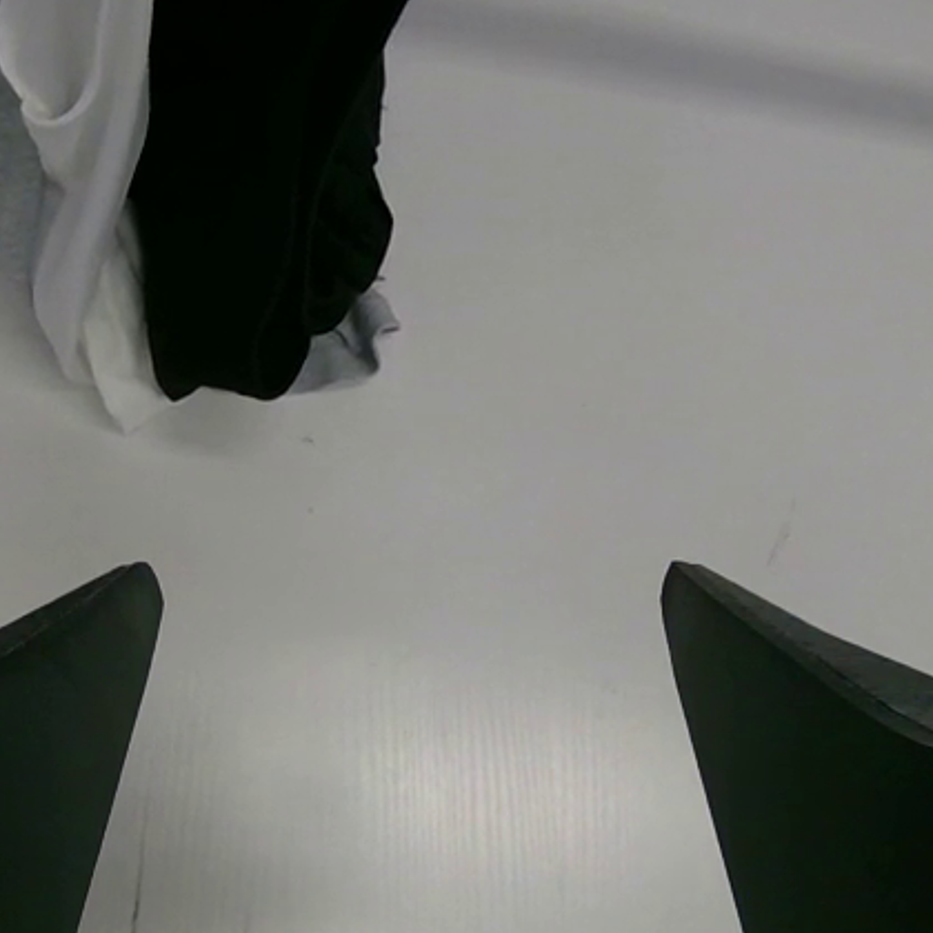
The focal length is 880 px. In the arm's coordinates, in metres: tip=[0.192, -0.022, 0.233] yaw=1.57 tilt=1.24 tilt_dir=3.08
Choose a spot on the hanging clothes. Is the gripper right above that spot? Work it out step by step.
Hanging clothes: pixel (258, 178)
Where the gripper would land: (321, 706)
Error right in the picture ≈ -0.034 m
Error up in the picture ≈ 0.149 m
Picture right, in the arm's axes = (cos(yaw), sin(yaw)) = (cos(1.57), sin(1.57)) = (0.001, 1.000)
Picture up, in the arm's axes = (-sin(yaw), cos(yaw)) = (-1.000, 0.001)
Move = error right × picture right + error up × picture up = -0.034 × (0.001, 1.000) + 0.149 × (-1.000, 0.001) = (-0.149, -0.034) m
Goal = tip + move = (0.192, -0.022) + (-0.149, -0.034) = (0.043, -0.056) m
Distance to move = √((-0.149)² + (-0.034)²) = 0.153 m
Lined up (within 0.02 m)? 0.153 ≥ 0.02, so no
